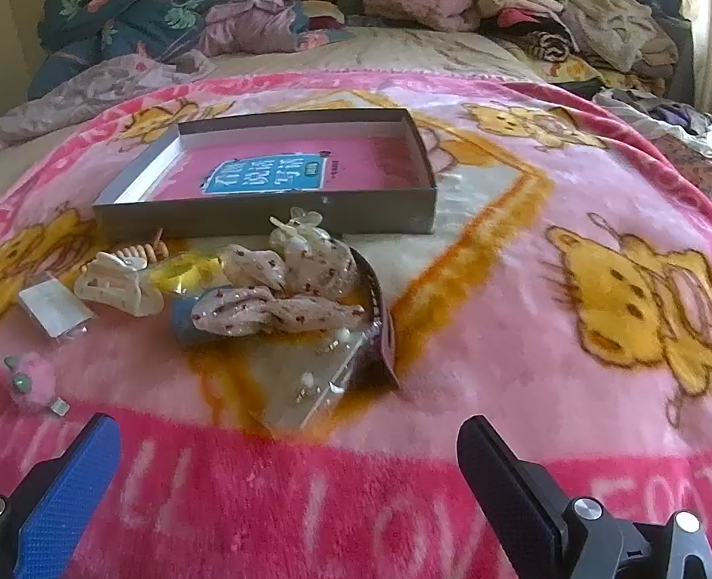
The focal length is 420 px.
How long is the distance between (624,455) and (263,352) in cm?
22.8

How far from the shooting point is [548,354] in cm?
23.9

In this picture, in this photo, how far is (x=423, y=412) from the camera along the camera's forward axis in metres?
0.215

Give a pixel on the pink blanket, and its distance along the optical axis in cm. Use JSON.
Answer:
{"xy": [564, 334], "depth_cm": 25.0}

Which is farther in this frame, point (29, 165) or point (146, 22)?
point (146, 22)

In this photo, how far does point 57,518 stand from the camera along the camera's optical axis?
0.061 m

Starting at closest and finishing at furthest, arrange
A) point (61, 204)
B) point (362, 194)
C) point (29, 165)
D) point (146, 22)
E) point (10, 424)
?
point (10, 424), point (362, 194), point (61, 204), point (29, 165), point (146, 22)

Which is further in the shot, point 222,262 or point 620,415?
point 222,262

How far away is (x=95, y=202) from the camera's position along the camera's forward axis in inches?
12.75

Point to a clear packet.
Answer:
(53, 310)

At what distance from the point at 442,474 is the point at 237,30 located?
1447mm

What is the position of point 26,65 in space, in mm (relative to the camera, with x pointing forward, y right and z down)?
(1902, -2197, -1631)

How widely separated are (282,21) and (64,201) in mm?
1018

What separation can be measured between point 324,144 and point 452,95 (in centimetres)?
33.1

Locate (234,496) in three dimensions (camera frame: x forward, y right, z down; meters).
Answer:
(0.181, -0.057, 0.102)

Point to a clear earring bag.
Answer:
[320,371]

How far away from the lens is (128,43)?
3.387ft

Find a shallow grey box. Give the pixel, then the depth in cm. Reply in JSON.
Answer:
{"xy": [202, 218], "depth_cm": 32.3}

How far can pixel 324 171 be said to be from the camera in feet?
1.364

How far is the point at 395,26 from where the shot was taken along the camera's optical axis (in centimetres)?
154.1

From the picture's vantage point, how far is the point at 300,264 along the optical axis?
10.39 inches

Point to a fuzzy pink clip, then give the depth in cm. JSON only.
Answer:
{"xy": [36, 378], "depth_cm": 20.1}
